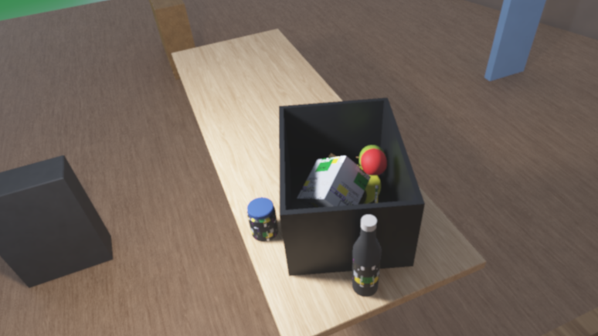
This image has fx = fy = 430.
**Question:** Which sits closer to the camera, the spot at pixel (x=392, y=172) or the spot at pixel (x=415, y=151), in this frame?
**Answer:** spot at pixel (x=392, y=172)

**Question:** Which sits closer to the camera, the jar at (x=263, y=219) or the bottle at (x=366, y=259), in this frame?
**Answer:** bottle

**Question:** Which sits closer to the camera, the spot at pixel (x=166, y=161) or the box at (x=334, y=184), in this frame?
**Answer:** box at (x=334, y=184)

